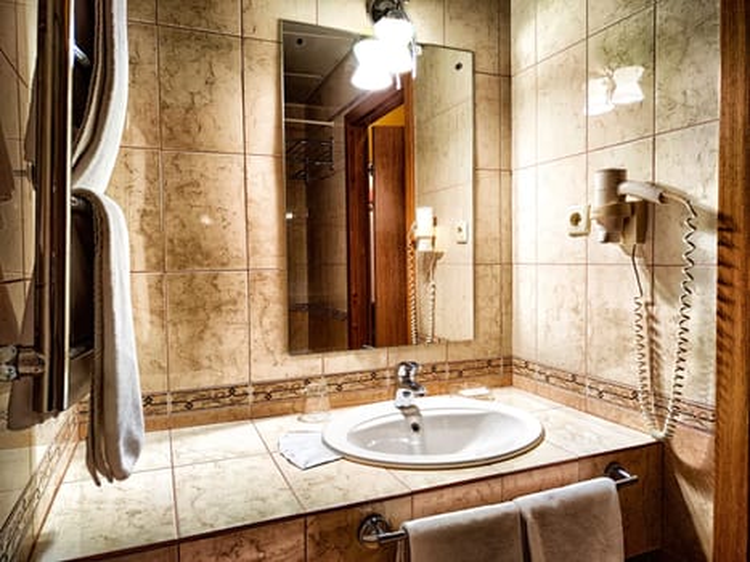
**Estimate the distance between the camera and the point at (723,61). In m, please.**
1.4 meters

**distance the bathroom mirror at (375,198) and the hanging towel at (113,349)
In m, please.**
1.0 meters

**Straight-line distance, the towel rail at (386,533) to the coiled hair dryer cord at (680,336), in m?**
0.7 meters

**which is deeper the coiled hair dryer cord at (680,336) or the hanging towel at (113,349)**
the coiled hair dryer cord

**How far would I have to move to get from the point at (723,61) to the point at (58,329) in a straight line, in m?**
1.3 meters

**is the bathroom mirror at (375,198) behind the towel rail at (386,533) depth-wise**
yes

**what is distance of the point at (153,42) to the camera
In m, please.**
1.7 meters

